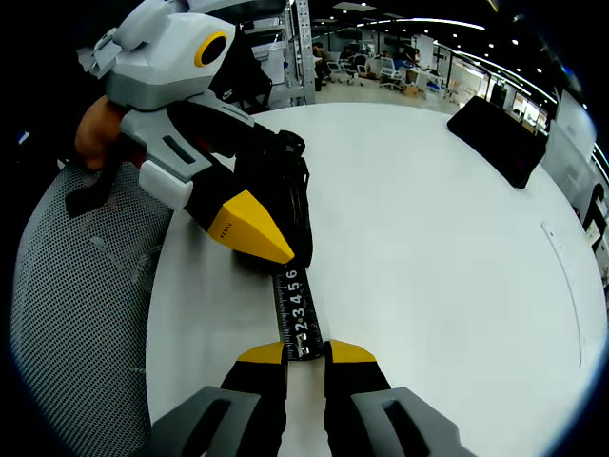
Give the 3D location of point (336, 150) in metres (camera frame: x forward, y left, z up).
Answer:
(0.246, -0.038, 0.120)

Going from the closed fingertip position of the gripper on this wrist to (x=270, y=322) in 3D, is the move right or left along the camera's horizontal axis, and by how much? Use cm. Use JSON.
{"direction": "left", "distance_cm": 3.1}

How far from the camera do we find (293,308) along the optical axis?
0.118 meters

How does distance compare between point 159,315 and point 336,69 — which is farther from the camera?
point 336,69

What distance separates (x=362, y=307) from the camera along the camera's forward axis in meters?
0.135

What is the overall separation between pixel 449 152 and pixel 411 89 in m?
4.130

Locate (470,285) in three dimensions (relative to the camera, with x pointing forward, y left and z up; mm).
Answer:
(131, -142, -38)

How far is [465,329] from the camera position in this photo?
112 mm

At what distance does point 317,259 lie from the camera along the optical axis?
160mm

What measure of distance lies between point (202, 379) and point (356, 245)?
0.166 m

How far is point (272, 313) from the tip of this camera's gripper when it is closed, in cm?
3.4

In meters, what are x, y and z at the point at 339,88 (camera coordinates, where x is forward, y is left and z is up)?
(2.781, -0.554, 2.711)

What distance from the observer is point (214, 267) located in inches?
6.45

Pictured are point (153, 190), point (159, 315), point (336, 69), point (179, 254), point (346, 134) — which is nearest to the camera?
point (153, 190)

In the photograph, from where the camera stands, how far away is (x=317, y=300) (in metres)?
0.142

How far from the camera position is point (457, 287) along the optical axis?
0.133m

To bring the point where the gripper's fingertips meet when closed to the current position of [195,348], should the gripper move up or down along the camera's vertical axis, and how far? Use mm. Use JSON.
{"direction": "down", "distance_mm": 22}

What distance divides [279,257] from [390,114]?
1.324 ft

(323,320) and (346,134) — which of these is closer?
(323,320)

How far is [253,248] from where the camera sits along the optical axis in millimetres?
116

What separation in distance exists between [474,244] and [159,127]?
28.2 cm

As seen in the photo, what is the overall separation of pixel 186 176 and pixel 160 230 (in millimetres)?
180

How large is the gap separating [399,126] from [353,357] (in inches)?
14.40

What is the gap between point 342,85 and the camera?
2.917m

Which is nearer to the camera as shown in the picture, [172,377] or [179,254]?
[172,377]

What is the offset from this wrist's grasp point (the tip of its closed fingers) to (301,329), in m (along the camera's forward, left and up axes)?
(-0.014, 0.008, 0.010)

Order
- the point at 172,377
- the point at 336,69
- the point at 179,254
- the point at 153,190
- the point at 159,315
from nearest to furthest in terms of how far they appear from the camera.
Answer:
the point at 153,190 → the point at 172,377 → the point at 159,315 → the point at 179,254 → the point at 336,69
